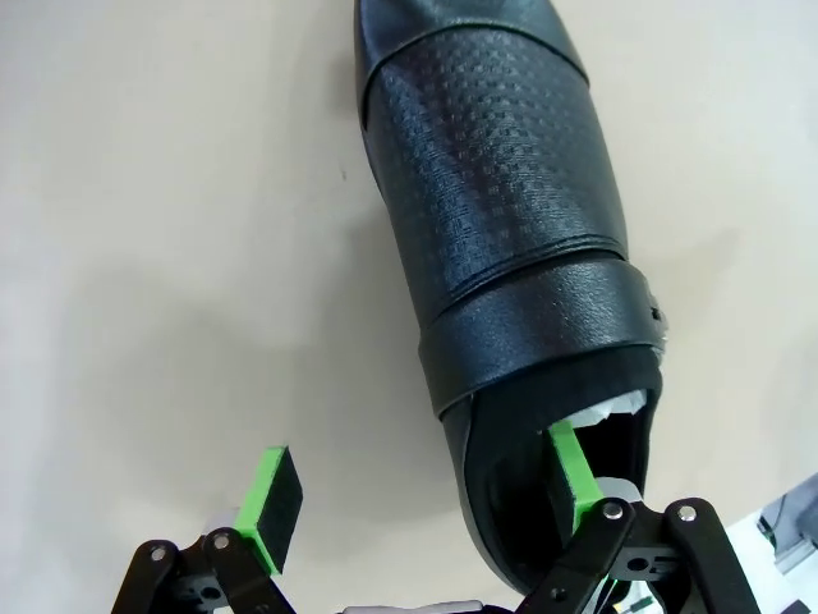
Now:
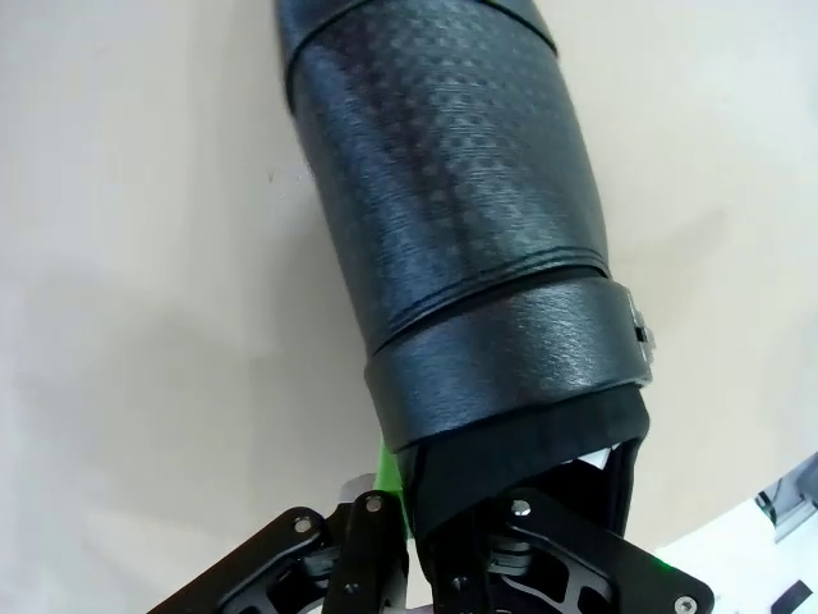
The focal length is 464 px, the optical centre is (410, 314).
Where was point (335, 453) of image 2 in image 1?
[370, 439]
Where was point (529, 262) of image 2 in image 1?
[566, 244]
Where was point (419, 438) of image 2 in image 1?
[474, 385]
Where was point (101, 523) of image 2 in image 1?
[129, 503]
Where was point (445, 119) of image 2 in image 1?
[500, 131]
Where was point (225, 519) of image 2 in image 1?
hidden
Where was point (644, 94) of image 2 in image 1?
[660, 123]
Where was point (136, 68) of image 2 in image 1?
[218, 71]
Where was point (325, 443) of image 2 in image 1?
[362, 428]
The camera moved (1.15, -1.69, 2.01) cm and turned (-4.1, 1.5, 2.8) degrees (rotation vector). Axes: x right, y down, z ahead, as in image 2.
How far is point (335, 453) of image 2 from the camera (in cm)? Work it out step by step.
In image 1: (370, 439)
Lens distortion: small
Without the rotation = (370, 439) rotated by (4.1, -1.5, -2.8) degrees = (364, 406)
Parallax in y = 406 − 453 = -47 px
Pixels from centre = 406 − 314 = 92 px
Depth = (focal length × move down − pixels from centre × move ahead) ÷ parallax = (464 × (-1.69) − 92 × 2.01) ÷ (-47) = (-784.16 − 184.92) ÷ (-47) = -969.08 ÷ (-47) = 20.6 cm
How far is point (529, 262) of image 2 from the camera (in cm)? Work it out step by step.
In image 1: (566, 244)
Lens distortion: small
Without the rotation = (566, 244) rotated by (4.1, -1.5, -2.8) degrees = (550, 203)
Parallax in y = 203 − 262 = -59 px
Pixels from centre = 203 − 314 = -111 px
Depth = (focal length × move down − pixels from centre × move ahead) ÷ parallax = (464 × (-1.69) − (-111) × 2.01) ÷ (-59) = (-784.16 − (-223.11)) ÷ (-59) = -561.05 ÷ (-59) = 9.5 cm
